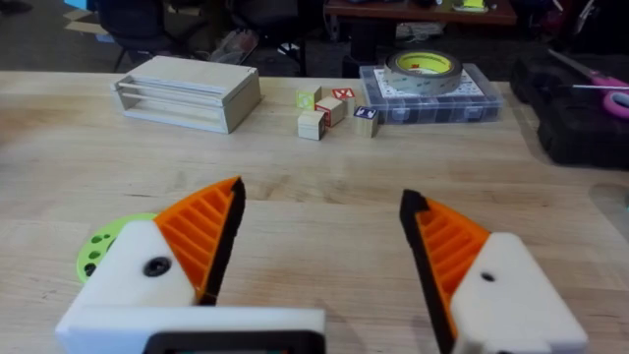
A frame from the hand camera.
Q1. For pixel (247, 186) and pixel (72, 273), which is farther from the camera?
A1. pixel (247, 186)

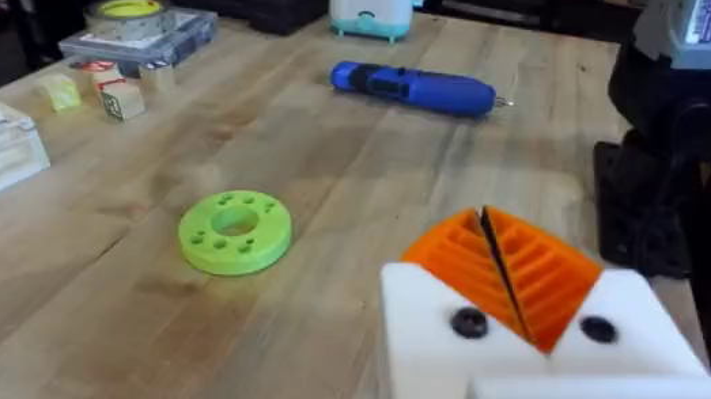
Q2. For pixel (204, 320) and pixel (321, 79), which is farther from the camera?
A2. pixel (321, 79)

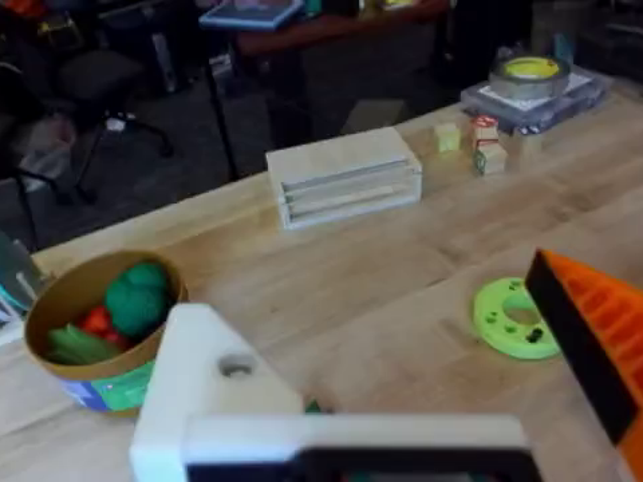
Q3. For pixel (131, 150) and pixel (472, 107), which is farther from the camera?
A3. pixel (131, 150)

